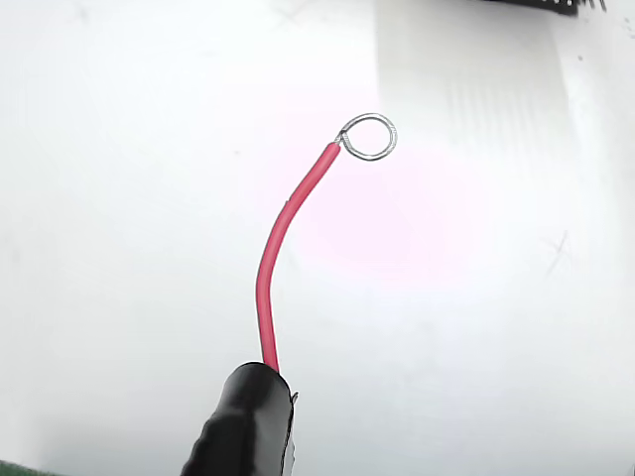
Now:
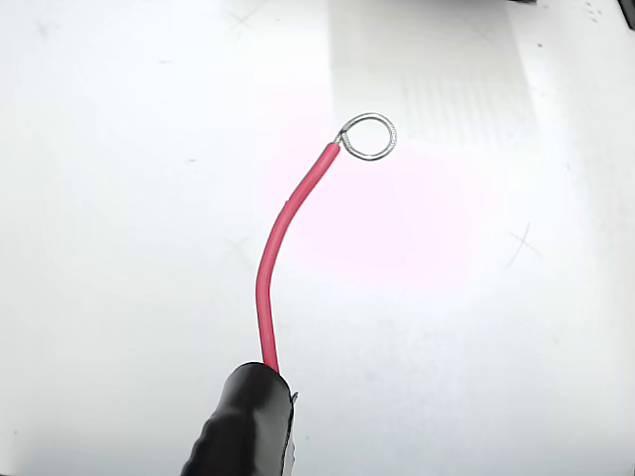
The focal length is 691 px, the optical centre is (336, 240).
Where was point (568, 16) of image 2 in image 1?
[607, 31]
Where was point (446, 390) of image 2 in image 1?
[471, 393]
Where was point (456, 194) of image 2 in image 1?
[491, 200]
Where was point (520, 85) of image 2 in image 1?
[558, 97]
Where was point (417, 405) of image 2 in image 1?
[441, 406]
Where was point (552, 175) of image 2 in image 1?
[585, 187]
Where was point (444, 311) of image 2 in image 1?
[474, 315]
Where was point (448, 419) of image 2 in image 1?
[471, 423]
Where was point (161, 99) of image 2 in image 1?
[202, 88]
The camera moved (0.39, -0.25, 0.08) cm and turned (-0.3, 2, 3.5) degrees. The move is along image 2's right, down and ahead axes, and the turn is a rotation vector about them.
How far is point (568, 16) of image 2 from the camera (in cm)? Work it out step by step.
Same point in image 1: (607, 31)
Lens distortion: too large to triangulate
Estimated depth ≈ 31.2 cm
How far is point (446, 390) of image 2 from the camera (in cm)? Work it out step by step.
Same point in image 1: (471, 393)
Lens distortion: too large to triangulate
Estimated depth ≈ 23.0 cm
